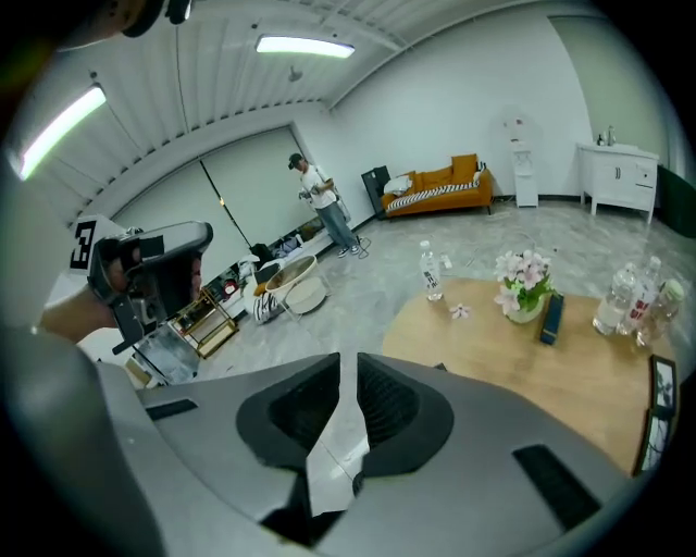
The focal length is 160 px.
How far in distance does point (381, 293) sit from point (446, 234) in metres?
1.140

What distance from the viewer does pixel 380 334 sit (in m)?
1.093

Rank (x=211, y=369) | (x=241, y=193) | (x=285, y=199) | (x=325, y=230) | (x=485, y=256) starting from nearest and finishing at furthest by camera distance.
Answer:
(x=485, y=256) < (x=211, y=369) < (x=241, y=193) < (x=285, y=199) < (x=325, y=230)

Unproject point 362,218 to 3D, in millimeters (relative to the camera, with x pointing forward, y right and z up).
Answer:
(3536, 312, 1278)

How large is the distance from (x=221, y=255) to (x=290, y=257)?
1.152m

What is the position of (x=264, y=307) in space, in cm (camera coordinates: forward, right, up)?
(185.8, -102.1, -38.8)

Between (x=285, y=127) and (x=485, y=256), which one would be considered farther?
(x=285, y=127)

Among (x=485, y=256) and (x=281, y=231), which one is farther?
(x=281, y=231)

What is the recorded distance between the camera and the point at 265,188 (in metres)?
2.472

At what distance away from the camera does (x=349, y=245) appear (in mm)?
2538

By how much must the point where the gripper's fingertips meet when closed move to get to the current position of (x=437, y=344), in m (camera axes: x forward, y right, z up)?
(0.321, 0.268, -0.149)

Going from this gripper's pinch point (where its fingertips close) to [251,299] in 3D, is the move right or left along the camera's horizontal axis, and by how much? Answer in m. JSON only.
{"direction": "left", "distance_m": 1.301}

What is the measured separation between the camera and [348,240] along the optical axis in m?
2.491

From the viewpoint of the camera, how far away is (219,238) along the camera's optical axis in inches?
85.85

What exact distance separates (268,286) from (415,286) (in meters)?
1.433

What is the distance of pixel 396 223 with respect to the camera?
2.802m

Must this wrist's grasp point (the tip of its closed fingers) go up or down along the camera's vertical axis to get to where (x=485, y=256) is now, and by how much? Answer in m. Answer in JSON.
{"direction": "up", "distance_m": 0.223}

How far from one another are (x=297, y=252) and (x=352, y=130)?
277.9 cm

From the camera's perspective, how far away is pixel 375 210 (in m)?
3.306

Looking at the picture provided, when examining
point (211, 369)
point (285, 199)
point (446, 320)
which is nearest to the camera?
point (446, 320)

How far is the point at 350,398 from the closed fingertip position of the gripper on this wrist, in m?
0.943

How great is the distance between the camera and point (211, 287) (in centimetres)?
223.4

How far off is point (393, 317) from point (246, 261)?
7.573ft

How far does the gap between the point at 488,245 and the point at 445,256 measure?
1.502 ft

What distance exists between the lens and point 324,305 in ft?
5.501

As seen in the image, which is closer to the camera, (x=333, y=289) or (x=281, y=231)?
(x=333, y=289)

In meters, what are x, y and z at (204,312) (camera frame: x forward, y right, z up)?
(1.913, -2.087, -0.542)
